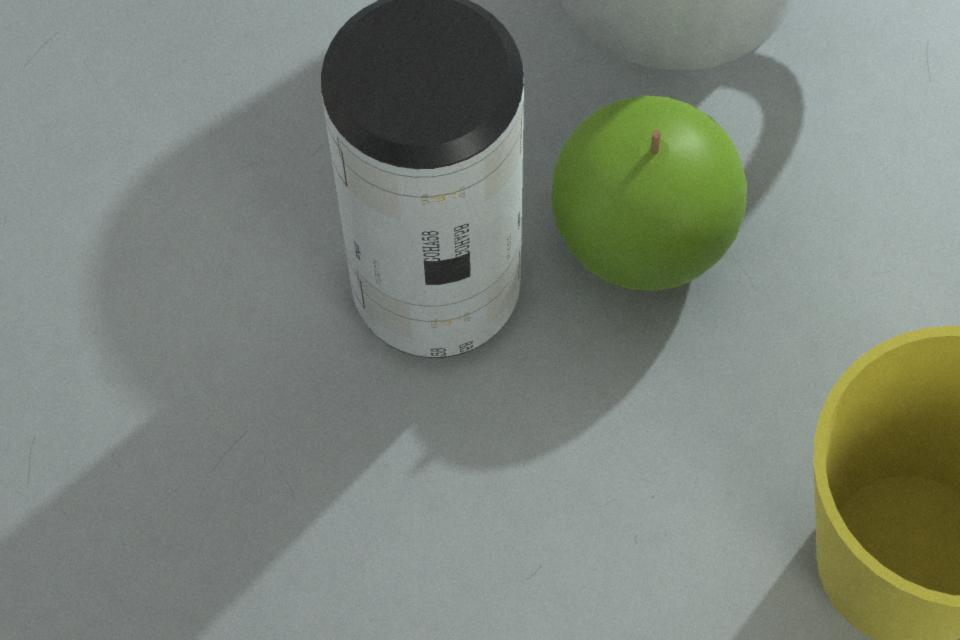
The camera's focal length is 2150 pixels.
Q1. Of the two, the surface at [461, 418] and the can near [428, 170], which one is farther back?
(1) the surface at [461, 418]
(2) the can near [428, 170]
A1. (1) the surface at [461, 418]

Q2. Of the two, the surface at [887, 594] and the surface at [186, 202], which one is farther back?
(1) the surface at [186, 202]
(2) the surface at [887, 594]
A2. (1) the surface at [186, 202]

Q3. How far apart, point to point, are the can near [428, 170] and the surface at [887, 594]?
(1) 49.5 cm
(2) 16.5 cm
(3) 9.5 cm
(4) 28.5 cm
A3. (2) 16.5 cm

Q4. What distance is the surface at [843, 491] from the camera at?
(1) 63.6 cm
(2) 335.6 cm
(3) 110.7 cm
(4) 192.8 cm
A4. (1) 63.6 cm

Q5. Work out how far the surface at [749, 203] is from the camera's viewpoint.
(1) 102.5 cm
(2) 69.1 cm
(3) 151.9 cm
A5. (2) 69.1 cm

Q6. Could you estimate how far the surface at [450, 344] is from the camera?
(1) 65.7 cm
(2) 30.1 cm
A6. (1) 65.7 cm

